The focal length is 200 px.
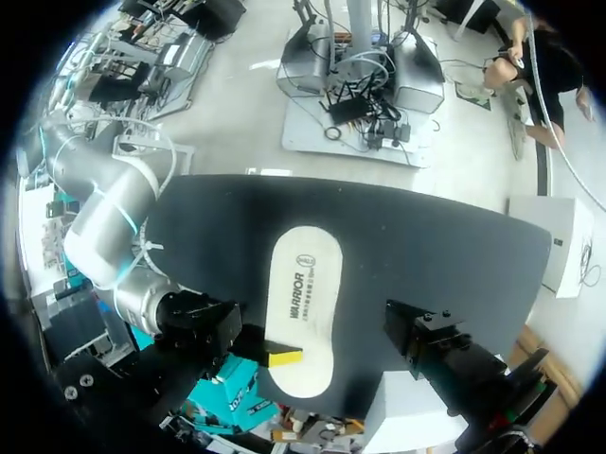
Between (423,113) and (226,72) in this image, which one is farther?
(226,72)

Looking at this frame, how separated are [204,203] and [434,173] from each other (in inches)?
41.33

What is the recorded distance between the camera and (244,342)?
19.0 cm

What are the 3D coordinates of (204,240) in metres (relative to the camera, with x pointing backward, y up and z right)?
(-0.423, -0.018, -0.247)

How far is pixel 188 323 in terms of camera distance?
6.2cm

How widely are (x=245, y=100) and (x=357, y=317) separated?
1.35 meters

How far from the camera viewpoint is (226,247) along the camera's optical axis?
1.338ft

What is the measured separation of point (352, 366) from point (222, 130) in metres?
1.43

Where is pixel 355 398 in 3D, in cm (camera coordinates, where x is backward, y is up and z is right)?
(-40.4, -46.3, 12.8)

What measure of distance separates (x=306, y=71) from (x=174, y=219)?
2.661 ft

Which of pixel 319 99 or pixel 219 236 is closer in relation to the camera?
pixel 219 236

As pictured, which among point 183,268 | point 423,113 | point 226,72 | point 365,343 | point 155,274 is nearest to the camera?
point 155,274

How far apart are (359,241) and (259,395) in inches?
23.75

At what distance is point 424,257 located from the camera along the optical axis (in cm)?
31.7

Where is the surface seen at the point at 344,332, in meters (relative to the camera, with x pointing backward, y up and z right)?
(-0.376, -0.207, 0.072)

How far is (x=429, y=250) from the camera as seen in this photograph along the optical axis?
0.31 m

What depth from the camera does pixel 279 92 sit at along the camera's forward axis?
1.00 meters

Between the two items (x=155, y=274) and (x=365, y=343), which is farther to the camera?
(x=365, y=343)

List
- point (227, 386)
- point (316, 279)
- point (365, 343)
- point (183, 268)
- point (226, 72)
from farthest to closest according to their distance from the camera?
point (226, 72), point (183, 268), point (365, 343), point (227, 386), point (316, 279)

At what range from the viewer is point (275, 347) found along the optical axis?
19.2cm

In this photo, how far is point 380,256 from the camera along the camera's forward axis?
33.6 cm

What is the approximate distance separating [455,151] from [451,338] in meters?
1.20

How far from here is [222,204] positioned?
1.296 ft
